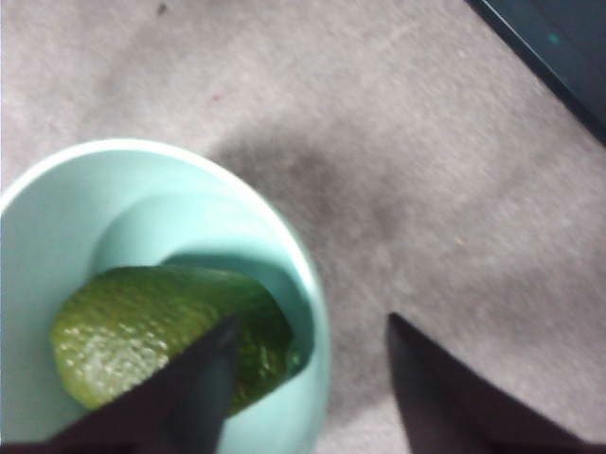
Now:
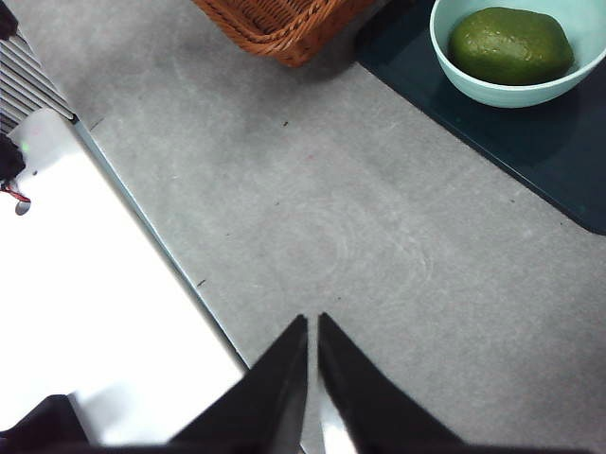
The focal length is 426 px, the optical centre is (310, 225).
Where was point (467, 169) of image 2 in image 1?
[551, 164]
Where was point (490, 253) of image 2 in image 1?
[570, 356]
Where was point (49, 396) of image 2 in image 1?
out of view
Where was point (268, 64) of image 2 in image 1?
out of view
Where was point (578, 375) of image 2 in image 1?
out of view
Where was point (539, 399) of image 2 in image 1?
out of view
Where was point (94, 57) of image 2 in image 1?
out of view
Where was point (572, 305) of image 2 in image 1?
out of view
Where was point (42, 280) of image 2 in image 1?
out of view
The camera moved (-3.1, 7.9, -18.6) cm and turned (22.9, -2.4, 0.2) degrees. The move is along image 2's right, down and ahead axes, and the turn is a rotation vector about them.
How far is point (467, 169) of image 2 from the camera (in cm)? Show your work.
Same point in image 1: (551, 164)
Lens distortion: small
Without the rotation = (551, 164) rotated by (-22.9, 2.4, -0.2) degrees = (581, 337)
Parallax in y = 337 − 169 = 168 px
Pixels from centre = 337 − 225 = 112 px
Depth = (focal length × move down − pixels from centre × move ahead) / parallax = (426 × 7.9 − 112 × (-18.6)) / 168 = (3365.4 − (-2083.2)) / 168 = 5448.6 / 168 = 32.4 cm
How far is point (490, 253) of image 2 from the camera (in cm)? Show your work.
Same point in image 1: (570, 356)
Lens distortion: small
Without the rotation = (570, 356) rotated by (-22.9, 2.4, -0.2) degrees = (667, 590)
Parallax in y = 590 − 253 = 337 px
Pixels from centre = 590 − 225 = 365 px
Depth = (focal length × move down − pixels from centre × move ahead) / parallax = (426 × 7.9 − 365 × (-18.6)) / 337 = (3365.4 − (-6789)) / 337 = 10154.4 / 337 = 30.1 cm
